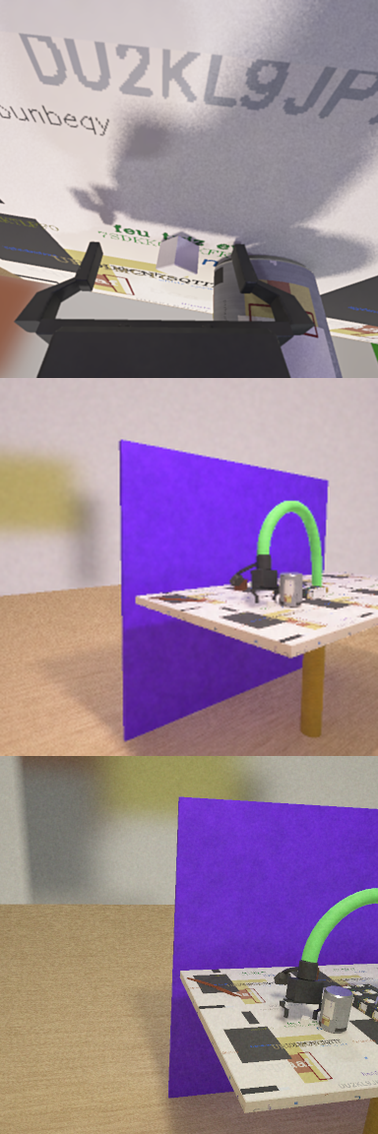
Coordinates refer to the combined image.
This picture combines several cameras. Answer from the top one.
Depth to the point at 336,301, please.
0.215 m
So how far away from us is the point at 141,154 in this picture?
0.085 m
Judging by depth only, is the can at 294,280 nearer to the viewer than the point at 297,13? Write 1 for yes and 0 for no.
0
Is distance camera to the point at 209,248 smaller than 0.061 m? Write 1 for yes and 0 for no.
0
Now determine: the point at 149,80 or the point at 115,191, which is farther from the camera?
the point at 115,191
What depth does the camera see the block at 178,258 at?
0.131 m
